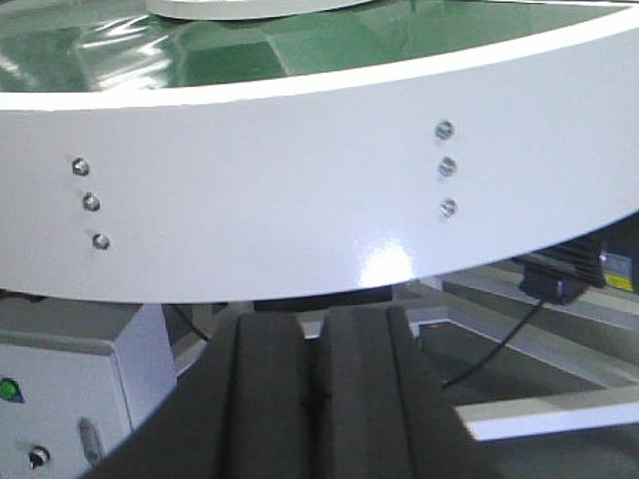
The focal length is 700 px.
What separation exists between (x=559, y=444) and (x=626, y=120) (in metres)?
0.76

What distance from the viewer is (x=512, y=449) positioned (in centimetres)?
134.3

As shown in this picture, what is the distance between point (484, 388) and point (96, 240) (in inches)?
35.43

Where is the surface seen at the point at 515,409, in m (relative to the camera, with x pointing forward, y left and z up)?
(1.158, -0.313, -0.269)

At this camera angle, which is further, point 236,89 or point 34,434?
point 34,434

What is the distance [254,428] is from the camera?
3.65 inches

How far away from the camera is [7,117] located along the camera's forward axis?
27.65 inches

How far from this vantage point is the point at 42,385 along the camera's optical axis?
1.00 metres

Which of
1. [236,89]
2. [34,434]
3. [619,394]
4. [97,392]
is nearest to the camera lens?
[236,89]

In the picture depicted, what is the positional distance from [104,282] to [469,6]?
71.1 centimetres

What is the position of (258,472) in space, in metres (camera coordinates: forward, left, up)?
(0.086, 0.007, -0.027)

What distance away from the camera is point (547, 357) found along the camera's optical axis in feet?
4.28

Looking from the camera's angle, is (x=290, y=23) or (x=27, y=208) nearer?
(x=27, y=208)

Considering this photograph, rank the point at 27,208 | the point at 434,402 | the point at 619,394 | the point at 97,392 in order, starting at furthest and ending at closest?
the point at 619,394 → the point at 97,392 → the point at 27,208 → the point at 434,402

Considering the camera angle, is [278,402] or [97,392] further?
[97,392]

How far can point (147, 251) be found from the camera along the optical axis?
752mm

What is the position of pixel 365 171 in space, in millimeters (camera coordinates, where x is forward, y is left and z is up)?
(706, -47, 68)

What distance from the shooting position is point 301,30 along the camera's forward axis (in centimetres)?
106.0

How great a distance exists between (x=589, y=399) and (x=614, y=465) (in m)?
0.20

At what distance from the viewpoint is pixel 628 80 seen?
760 mm

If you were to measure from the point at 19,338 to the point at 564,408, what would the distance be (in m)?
0.82

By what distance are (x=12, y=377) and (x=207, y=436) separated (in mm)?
1023

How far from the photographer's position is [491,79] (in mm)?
695
